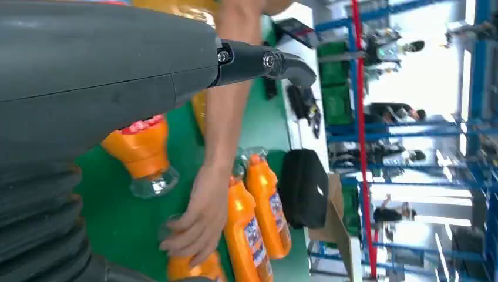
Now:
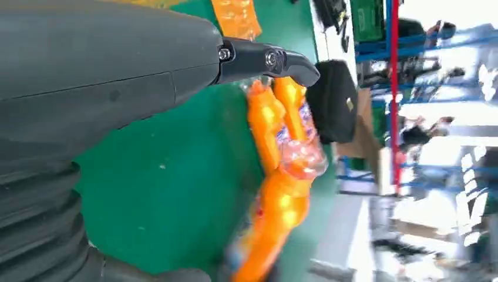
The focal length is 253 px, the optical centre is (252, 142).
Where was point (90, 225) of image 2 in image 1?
out of view
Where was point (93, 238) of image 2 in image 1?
out of view
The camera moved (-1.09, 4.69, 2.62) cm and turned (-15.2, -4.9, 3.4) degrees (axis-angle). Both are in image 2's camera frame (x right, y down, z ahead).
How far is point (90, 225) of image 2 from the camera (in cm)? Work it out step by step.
Same point in image 1: out of view, so can't triangulate
Estimated depth ≈ 27.2 cm
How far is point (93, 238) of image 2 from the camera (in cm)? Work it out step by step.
Same point in image 1: out of view, so can't triangulate
Estimated depth ≈ 27.5 cm
